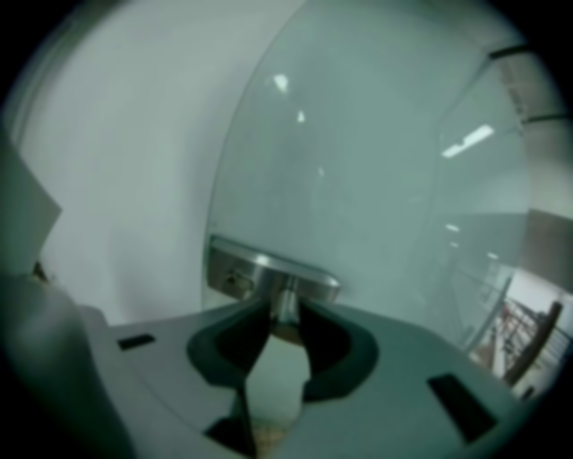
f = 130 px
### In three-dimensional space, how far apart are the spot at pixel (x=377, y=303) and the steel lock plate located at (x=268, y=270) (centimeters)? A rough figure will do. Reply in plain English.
About 19 cm apart.

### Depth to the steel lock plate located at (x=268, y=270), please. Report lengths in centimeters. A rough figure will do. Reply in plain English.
Close to 15 cm.

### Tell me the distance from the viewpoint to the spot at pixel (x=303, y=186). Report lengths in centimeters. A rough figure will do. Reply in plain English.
Roughly 15 cm from the viewpoint.

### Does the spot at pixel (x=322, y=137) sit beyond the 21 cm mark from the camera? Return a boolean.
False

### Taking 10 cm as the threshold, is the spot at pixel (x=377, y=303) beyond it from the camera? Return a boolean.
True

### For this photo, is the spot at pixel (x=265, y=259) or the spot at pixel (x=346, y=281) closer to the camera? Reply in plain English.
Closer: the spot at pixel (x=265, y=259)

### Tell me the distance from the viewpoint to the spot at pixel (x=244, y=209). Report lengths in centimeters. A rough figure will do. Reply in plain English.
Maybe 17 cm.

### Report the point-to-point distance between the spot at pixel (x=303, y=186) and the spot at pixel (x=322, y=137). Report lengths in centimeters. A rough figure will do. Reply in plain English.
It's about 6 cm.

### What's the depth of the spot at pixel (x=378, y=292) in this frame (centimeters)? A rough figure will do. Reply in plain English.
That's 17 cm.

